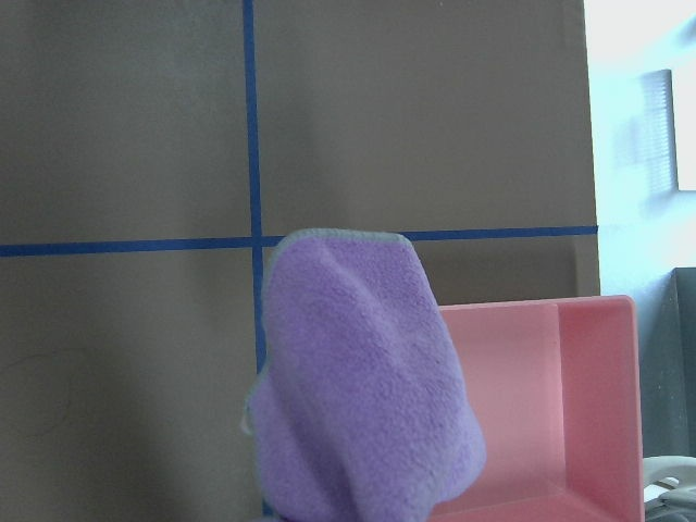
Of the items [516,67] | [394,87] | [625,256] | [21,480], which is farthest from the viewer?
[625,256]

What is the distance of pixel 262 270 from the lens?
0.49 m

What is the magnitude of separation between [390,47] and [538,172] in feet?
0.71

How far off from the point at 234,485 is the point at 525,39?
22.38 inches

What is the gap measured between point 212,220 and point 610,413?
44.2 centimetres

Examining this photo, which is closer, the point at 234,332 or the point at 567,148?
the point at 234,332

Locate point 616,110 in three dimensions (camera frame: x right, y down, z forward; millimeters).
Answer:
(864, -483, 1627)

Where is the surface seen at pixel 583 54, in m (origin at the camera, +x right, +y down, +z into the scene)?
(0.275, -0.240, 0.590)

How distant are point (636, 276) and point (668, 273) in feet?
0.42

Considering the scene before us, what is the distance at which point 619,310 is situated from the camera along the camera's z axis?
1.628 feet

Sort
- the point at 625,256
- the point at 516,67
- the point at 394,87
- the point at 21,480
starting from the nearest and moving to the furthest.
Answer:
the point at 21,480 < the point at 394,87 < the point at 516,67 < the point at 625,256

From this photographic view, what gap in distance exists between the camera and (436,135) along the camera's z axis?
543 mm

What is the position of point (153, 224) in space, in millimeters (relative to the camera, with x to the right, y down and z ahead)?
(-181, -32, 466)

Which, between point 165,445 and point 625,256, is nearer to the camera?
point 165,445

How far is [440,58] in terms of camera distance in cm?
54.7

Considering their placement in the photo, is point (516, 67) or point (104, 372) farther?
point (516, 67)

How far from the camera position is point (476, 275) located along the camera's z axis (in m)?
0.55

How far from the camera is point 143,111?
18.37 inches

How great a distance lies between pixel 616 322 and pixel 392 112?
0.31m

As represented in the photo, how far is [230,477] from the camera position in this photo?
1.569 ft

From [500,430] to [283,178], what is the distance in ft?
1.17

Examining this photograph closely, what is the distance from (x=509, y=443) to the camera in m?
0.55

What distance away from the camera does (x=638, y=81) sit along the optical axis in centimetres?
165.5
